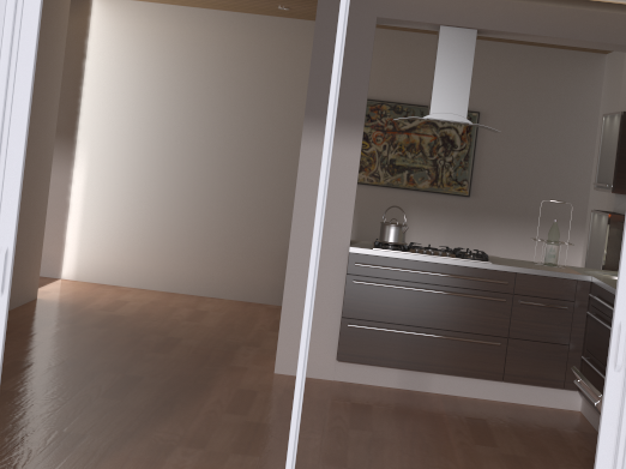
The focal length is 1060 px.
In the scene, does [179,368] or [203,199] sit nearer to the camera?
[179,368]

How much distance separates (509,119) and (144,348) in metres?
4.27

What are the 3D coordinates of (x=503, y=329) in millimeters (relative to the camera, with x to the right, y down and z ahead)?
(1243, 617, 6989)

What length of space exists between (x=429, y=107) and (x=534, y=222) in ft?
10.4

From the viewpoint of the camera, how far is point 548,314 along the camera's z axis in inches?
274

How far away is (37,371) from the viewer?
21.2ft

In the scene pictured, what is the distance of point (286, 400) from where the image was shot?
21.2 ft

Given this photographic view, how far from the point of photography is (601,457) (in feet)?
12.1

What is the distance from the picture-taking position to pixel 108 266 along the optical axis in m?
10.1

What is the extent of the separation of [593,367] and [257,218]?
4.29 meters

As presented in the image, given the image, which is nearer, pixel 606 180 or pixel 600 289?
pixel 600 289

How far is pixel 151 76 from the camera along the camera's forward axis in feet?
32.8

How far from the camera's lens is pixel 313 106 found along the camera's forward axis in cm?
701

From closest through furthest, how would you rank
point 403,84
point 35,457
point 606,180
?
point 35,457, point 606,180, point 403,84

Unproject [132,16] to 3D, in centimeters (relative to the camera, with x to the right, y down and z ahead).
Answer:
(-170, -206, 995)

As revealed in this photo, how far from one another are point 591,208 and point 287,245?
2838 millimetres

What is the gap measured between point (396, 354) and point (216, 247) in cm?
344

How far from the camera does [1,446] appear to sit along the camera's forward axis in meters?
4.96

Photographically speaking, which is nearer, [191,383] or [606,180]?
[191,383]

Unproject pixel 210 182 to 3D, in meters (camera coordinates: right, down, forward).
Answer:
(-0.97, -0.49, 10.04)

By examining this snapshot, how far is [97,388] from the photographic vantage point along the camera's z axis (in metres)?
6.23

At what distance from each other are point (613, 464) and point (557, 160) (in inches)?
255

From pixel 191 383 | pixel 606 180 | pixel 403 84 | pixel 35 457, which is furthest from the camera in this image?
pixel 403 84
